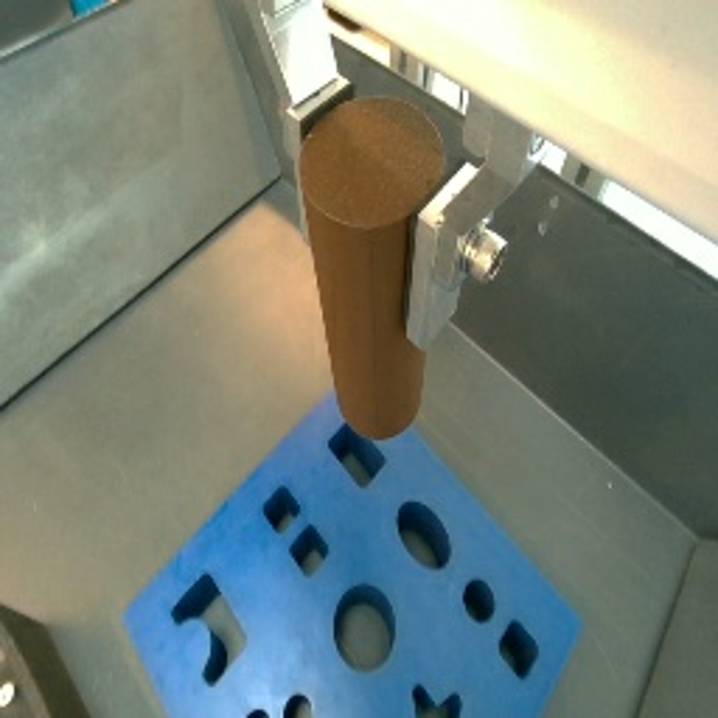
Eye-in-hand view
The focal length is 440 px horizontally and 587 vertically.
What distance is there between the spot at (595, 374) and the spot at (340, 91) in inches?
13.0
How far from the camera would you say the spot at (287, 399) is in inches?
17.2
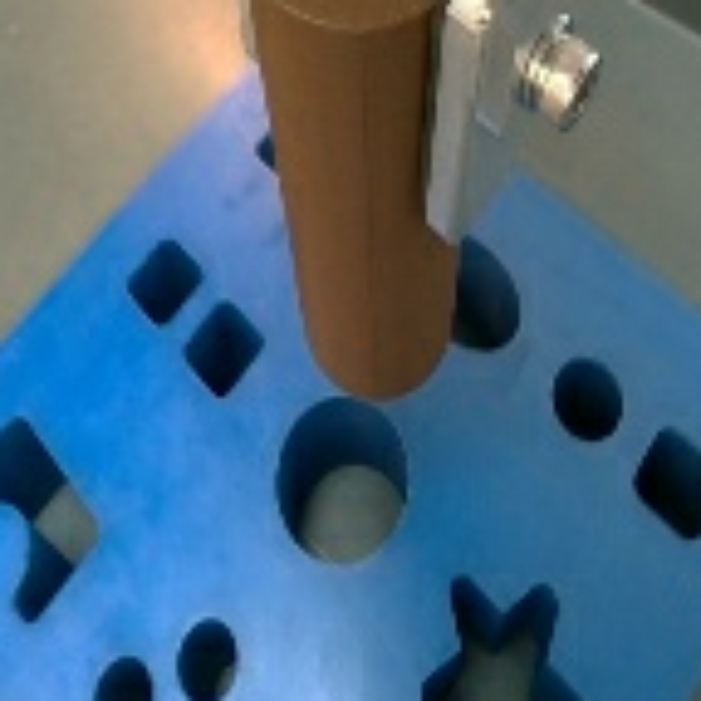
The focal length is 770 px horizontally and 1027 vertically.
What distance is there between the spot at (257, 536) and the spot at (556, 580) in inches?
3.6
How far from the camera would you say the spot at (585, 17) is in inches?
14.8
